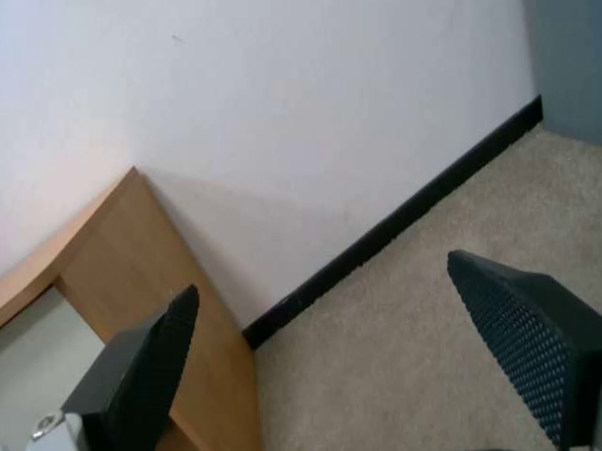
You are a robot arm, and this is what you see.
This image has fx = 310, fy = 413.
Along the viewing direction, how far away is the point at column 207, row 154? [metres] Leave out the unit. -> 0.638
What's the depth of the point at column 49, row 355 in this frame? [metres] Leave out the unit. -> 0.356
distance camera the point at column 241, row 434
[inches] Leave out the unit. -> 22.2
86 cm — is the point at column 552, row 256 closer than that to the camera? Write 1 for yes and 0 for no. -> 1
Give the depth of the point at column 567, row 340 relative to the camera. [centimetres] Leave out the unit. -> 7.1
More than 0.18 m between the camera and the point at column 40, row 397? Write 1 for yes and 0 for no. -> 1
